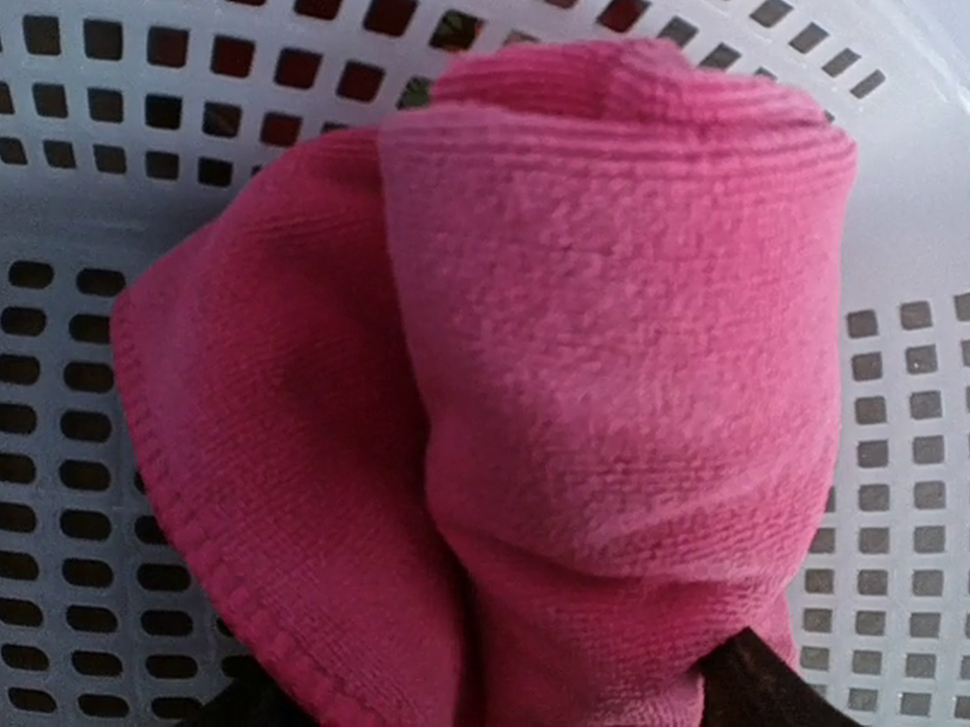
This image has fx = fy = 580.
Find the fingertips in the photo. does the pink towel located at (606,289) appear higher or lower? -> Higher.
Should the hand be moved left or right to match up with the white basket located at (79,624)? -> Left.
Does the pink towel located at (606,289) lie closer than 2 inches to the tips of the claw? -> No.
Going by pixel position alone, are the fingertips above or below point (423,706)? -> Above.
